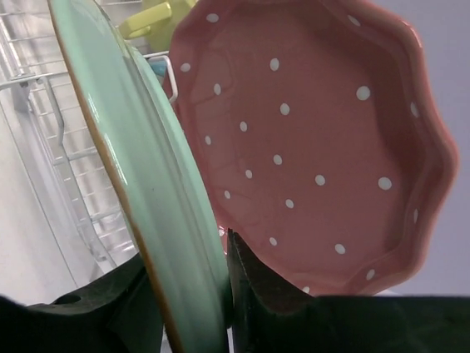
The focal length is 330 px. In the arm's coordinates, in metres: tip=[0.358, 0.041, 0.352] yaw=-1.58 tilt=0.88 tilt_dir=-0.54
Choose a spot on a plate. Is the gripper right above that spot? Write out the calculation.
Plate: at (323, 147)
Going straight down, the gripper lands at: (76, 180)
Offset right in the picture ≈ 0.073 m
Offset up in the picture ≈ 0.042 m
Picture right, in the arm's axes = (cos(yaw), sin(yaw)) = (cos(-1.58), sin(-1.58)) = (-0.009, -1.000)
Picture up, in the arm's axes = (-sin(yaw), cos(yaw)) = (1.000, -0.009)
Move = offset right × picture right + offset up × picture up = 0.073 × (-0.009, -1.000) + 0.042 × (1.000, -0.009) = (0.041, -0.073) m
Target = tip + move = (0.358, 0.041) + (0.041, -0.073) = (0.399, -0.032) m
Length of the move = √(0.041² + (-0.073)²) = 0.084 m
Lined up (within 0.02 m)? 0.084 ≥ 0.02, so no
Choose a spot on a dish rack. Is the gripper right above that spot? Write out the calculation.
Dish rack: at (71, 185)
Going straight down, the gripper lands at: (76, 180)
Offset right in the picture ≈ -0.007 m
Offset up in the picture ≈ -0.005 m
Picture right, in the arm's axes = (cos(yaw), sin(yaw)) = (cos(-1.58), sin(-1.58)) = (-0.009, -1.000)
Picture up, in the arm's axes = (-sin(yaw), cos(yaw)) = (1.000, -0.009)
Move = offset right × picture right + offset up × picture up = -0.007 × (-0.009, -1.000) + (-0.005) × (1.000, -0.009) = (-0.005, 0.007) m
Target = tip + move = (0.358, 0.041) + (-0.005, 0.007) = (0.353, 0.048) m
Length of the move = √((-0.005)² + 0.007²) = 0.009 m
Lined up (within 0.02 m)? 0.009 < 0.02, so yes
